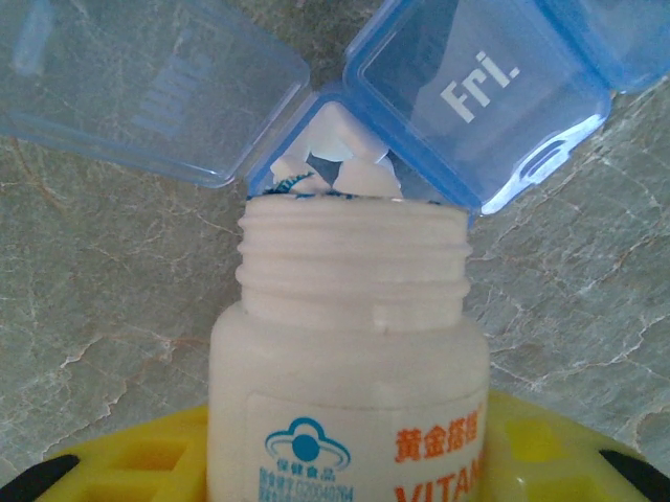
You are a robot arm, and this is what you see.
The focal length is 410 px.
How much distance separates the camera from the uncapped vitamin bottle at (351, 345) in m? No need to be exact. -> I'd estimate 0.05 m.
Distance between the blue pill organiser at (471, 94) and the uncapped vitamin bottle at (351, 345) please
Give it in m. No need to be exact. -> Around 0.04 m, point to point.
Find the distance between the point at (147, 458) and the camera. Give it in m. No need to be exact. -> 0.07 m, roughly.
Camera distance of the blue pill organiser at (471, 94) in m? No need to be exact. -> 0.07 m from the camera.
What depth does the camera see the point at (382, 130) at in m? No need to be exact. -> It's roughly 0.07 m from the lens.
